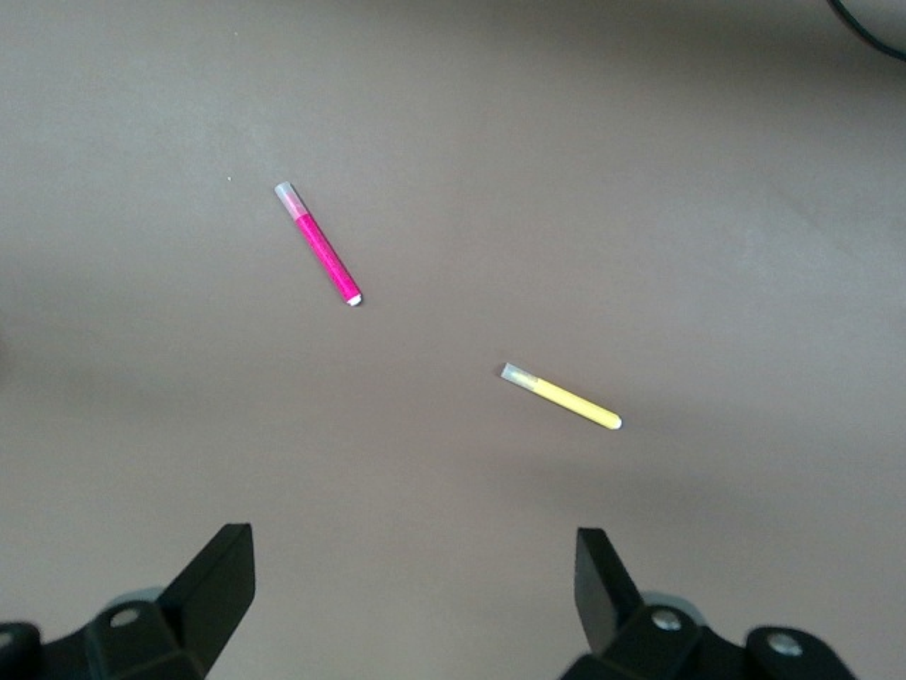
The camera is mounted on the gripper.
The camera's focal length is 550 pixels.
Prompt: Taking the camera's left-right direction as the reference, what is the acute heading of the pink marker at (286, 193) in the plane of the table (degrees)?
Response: 58

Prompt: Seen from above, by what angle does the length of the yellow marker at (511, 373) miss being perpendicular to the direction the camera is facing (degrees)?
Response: 26

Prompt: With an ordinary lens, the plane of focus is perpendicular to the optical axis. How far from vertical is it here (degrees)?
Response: 82

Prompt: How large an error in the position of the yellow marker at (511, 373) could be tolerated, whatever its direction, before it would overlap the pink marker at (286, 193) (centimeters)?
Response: 16

